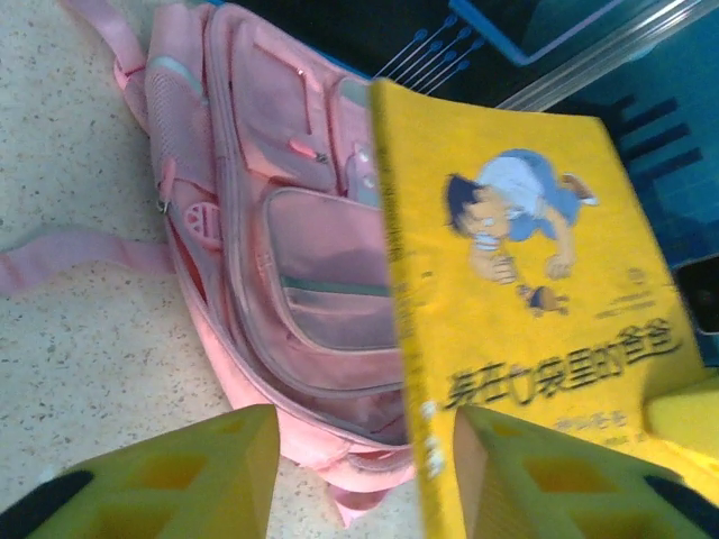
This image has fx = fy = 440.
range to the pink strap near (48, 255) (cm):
27.2
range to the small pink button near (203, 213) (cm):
31.1
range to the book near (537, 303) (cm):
19.3
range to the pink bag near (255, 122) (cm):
37.0
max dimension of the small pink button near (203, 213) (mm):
33
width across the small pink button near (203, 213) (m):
0.023
